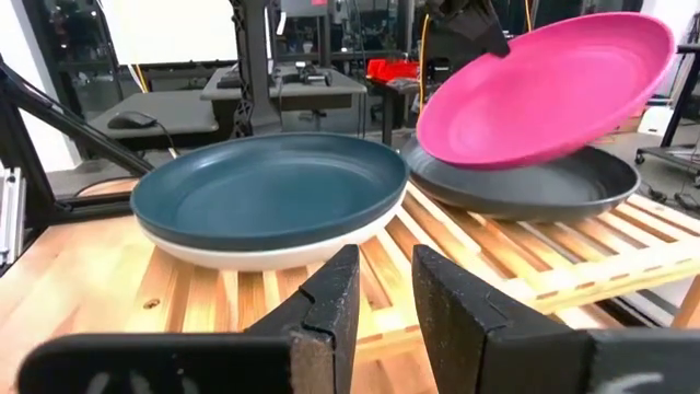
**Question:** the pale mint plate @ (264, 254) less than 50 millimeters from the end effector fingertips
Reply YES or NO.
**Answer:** NO

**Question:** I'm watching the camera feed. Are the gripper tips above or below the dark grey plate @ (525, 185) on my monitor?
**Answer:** below

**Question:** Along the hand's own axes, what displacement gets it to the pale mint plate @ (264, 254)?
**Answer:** 60 millimeters to the left, 39 millimeters down and 69 millimeters forward

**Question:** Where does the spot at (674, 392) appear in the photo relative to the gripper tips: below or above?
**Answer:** below

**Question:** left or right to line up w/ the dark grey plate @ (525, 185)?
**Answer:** right

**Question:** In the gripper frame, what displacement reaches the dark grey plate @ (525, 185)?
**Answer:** 133 millimeters to the right, 42 millimeters down and 192 millimeters forward

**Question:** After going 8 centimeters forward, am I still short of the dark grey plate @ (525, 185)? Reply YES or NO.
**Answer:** YES

